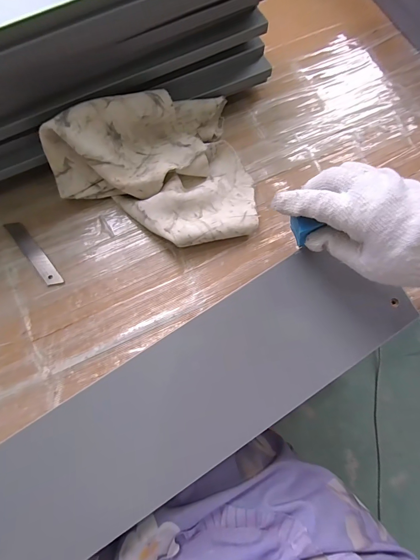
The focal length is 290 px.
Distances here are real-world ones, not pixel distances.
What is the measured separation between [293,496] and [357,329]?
20.8 cm

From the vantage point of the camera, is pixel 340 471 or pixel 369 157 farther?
pixel 340 471

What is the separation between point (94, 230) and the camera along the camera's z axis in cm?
34.3

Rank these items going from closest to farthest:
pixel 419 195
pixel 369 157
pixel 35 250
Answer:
pixel 419 195, pixel 35 250, pixel 369 157

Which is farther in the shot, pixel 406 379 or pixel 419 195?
pixel 406 379

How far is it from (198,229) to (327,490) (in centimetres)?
34.4

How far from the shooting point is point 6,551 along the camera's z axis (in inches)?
10.75

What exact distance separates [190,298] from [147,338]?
0.06m

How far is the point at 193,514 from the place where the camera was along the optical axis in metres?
0.31

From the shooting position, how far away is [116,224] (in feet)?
1.13

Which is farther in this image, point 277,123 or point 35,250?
point 277,123

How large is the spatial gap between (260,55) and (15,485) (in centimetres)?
54.4

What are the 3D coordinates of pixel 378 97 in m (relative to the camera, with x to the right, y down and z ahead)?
(0.226, -0.245, 0.393)

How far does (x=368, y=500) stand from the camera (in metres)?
0.96

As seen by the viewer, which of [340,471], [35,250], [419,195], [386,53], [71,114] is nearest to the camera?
[419,195]

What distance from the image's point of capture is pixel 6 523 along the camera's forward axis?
0.911 ft

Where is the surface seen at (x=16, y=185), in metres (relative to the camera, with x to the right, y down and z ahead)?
(-0.228, -0.111, 0.344)

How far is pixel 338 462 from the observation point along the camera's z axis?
100.1 cm

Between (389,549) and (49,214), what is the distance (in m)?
0.55

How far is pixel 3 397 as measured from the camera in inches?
11.70

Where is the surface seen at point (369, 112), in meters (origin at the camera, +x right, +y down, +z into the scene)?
(0.212, -0.223, 0.388)

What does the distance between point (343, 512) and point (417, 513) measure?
0.93 metres

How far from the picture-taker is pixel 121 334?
1.025 ft
